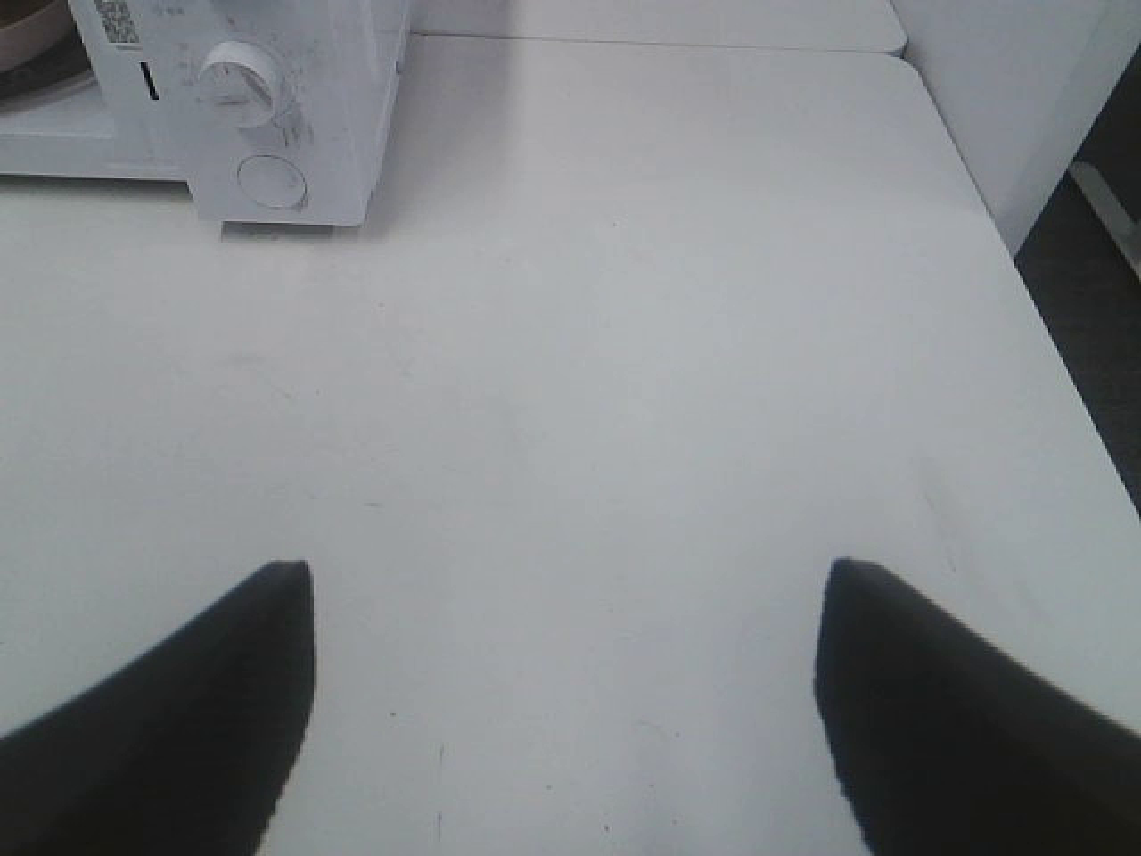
With the gripper opened to 20 millimeters, will the round button near [271, 179] fit between the fingers?
=> No
What depth would a depth sensor at the camera report for the round button near [271, 179] (mm)? Digits only.
=> 486
How far from the camera would you say the microwave is (mm)? Digits only.
=> 432
